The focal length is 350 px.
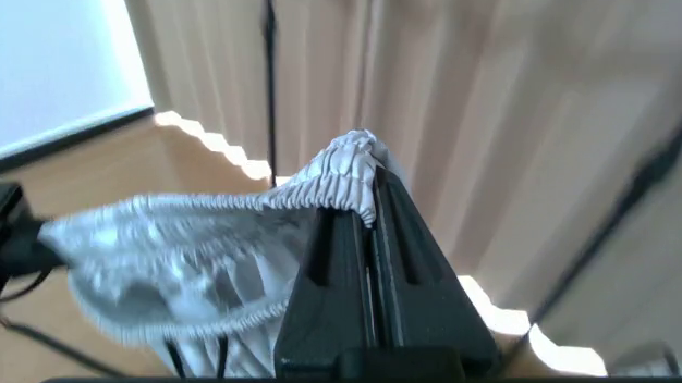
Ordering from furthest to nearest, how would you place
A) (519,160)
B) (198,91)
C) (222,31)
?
(198,91)
(222,31)
(519,160)

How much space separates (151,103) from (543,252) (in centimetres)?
192.6

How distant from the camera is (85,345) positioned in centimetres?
101.2

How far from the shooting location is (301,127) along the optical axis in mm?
1241

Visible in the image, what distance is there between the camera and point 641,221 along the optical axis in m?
0.763

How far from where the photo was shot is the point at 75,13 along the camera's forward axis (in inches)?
60.62

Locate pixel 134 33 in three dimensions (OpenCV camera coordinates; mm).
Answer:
(-935, -719, 1568)

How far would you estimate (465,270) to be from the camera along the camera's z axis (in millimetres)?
1152

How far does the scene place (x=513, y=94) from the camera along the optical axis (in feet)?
2.524

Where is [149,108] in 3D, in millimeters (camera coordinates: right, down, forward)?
(-1053, -460, 1918)

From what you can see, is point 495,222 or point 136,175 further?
point 136,175

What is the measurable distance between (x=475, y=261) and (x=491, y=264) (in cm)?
5.5

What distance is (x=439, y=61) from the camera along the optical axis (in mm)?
832

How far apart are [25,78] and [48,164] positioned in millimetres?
392

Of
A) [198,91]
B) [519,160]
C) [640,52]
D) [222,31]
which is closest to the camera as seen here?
[640,52]

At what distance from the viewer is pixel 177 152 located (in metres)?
1.721

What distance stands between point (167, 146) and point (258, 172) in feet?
1.815

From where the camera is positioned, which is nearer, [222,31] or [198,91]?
[222,31]

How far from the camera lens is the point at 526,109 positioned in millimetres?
784

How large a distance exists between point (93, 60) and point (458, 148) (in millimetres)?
1763

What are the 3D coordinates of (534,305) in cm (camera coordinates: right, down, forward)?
(57.7, 34.0, 105.0)

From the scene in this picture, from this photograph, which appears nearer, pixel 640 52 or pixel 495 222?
pixel 640 52

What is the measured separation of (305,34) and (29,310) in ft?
3.987
